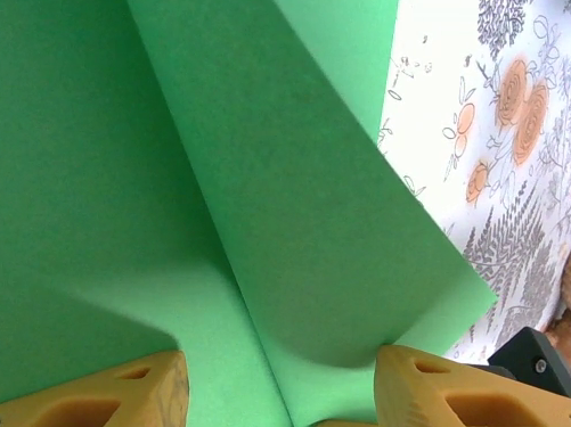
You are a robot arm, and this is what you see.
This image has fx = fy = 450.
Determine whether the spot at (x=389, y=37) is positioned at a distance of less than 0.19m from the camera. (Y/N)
Y
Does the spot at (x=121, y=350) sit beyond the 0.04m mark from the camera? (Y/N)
Y
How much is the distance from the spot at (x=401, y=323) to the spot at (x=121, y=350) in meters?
0.055
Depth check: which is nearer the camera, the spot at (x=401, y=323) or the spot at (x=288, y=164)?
spot at (x=288, y=164)
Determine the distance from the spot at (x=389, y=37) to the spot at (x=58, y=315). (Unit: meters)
0.096
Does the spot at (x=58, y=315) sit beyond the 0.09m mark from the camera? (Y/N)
N
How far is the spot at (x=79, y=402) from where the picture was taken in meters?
0.071
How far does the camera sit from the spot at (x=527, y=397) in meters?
0.070
